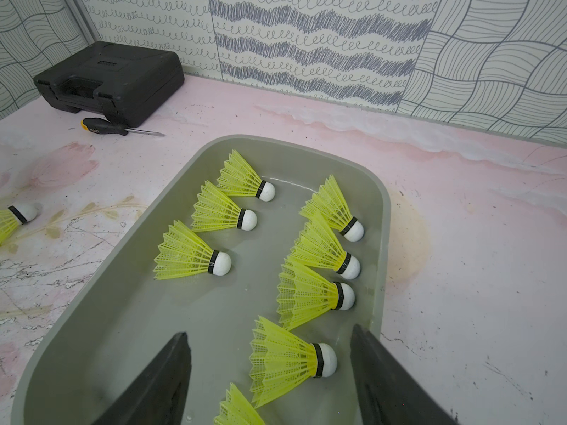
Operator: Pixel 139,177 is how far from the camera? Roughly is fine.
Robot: 38 cm.
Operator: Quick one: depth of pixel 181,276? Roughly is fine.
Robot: 26 cm.
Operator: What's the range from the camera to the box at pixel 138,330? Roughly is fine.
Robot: 25 cm.
